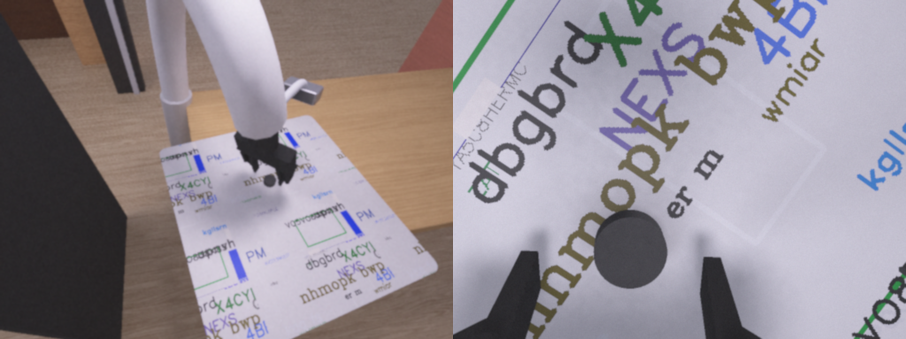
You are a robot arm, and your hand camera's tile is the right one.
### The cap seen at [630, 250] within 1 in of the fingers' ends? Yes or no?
yes

